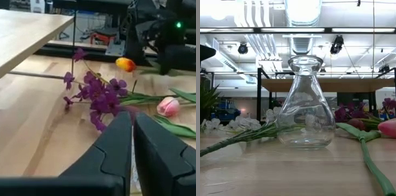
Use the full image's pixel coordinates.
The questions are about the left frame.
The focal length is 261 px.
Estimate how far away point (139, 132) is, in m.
0.088
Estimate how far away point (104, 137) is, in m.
0.080
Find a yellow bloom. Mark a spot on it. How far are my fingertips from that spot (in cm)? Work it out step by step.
Where the fingertips would meet: pixel (133, 123), depth ≈ 11.0 cm
Yellow bloom: pixel (124, 63), depth ≈ 68.5 cm
Forward = object depth - fingertip depth = 68.5 - 11.0 = 57.5 cm
Right of the fingertips ≈ 3.1 cm
Down from the fingertips ≈ -5.6 cm
Distance = sqrt(forward^2 + right^2 + down^2) = sqrt(57.5^2 + 3.1^2 + (-5.6)^2) = 57.9 cm
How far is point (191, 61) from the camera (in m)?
0.575
